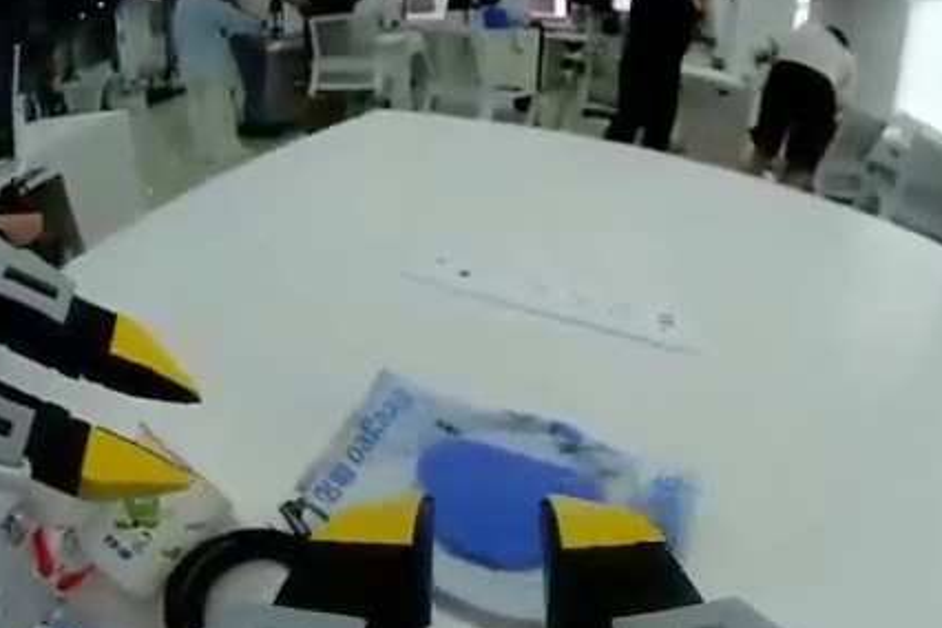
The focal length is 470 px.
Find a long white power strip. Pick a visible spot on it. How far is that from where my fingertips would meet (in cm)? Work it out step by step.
Where the fingertips would meet: pixel (519, 485), depth ≈ 12.8 cm
Long white power strip: pixel (576, 304), depth ≈ 42.1 cm
Forward = object depth − fingertip depth = 42.1 − 12.8 = 29.3 cm
Right of the fingertips ≈ 7.6 cm
Down from the fingertips ≈ -4.7 cm
Straight-line distance = √(forward² + right² + down²) = √(29.3² + 7.6² + (-4.7)²) = 30.6 cm
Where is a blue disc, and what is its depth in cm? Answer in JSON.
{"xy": [487, 489], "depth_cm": 24.5}
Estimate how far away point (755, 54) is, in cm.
254.9
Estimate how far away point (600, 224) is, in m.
0.56
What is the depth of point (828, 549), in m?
0.20
